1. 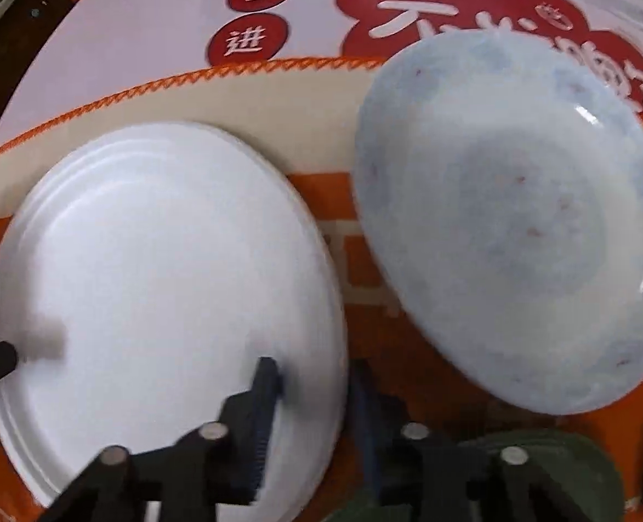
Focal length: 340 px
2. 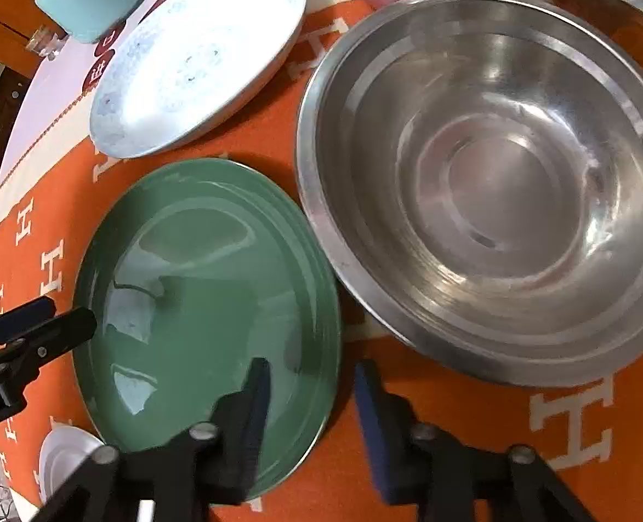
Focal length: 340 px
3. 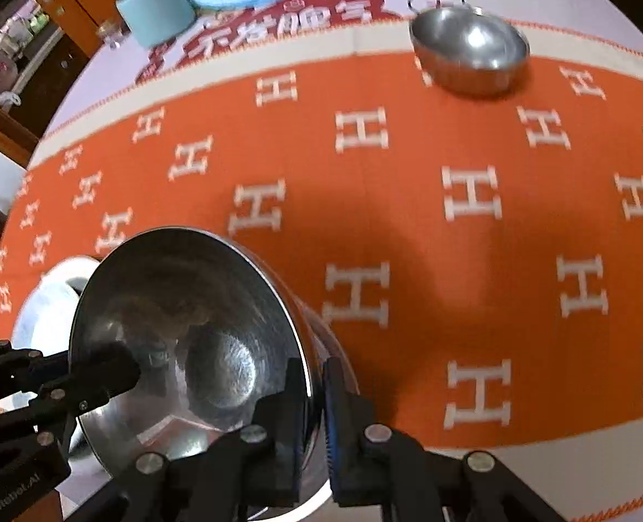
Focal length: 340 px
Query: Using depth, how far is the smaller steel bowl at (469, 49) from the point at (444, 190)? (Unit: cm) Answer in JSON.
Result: {"value_cm": 15.8}
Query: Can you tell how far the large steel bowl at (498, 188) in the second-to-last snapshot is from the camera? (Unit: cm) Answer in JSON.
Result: {"value_cm": 12.9}
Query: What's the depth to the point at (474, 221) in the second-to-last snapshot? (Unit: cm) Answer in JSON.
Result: {"value_cm": 13.1}
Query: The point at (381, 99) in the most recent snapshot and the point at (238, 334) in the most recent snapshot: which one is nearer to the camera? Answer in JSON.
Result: {"value": "point at (238, 334) in the most recent snapshot"}
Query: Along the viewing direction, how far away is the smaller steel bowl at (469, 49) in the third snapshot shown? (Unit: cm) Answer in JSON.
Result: {"value_cm": 25.1}
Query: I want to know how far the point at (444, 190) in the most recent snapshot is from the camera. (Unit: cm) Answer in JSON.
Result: {"value_cm": 24.1}
